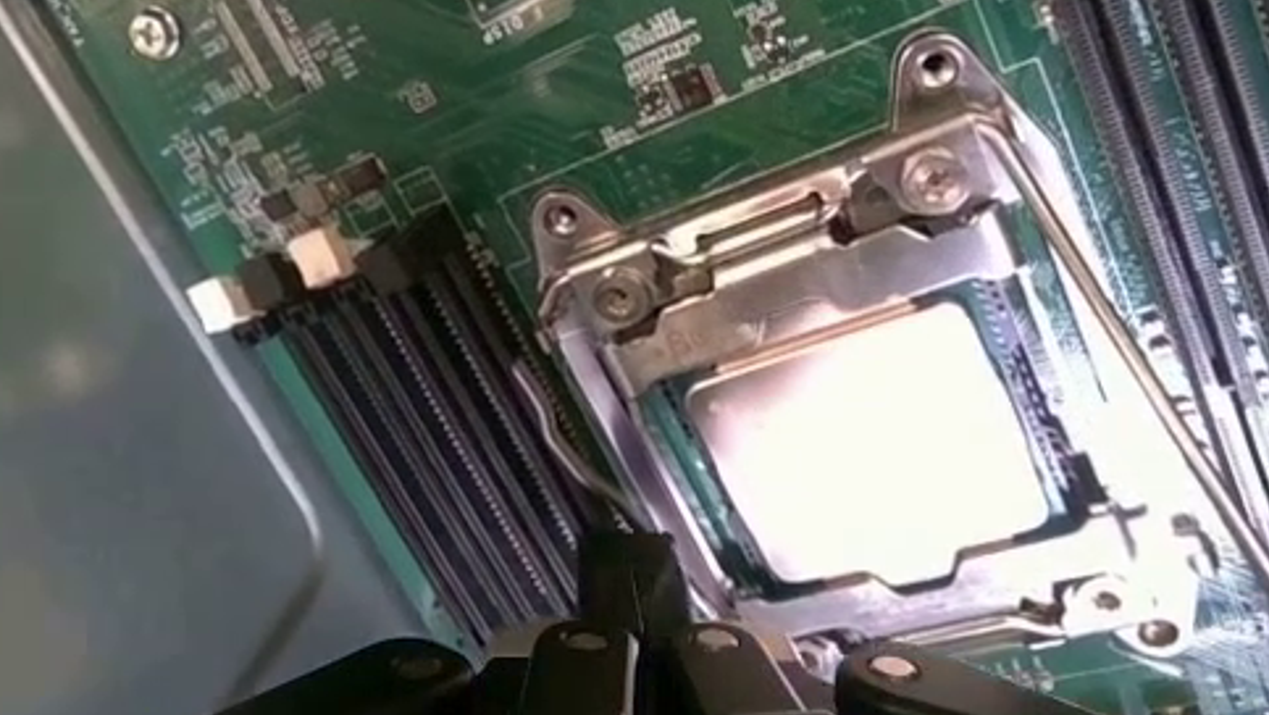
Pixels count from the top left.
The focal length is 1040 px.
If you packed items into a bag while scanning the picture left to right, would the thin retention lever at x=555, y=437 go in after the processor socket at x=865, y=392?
No
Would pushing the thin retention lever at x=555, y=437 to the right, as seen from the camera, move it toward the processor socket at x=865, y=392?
Yes
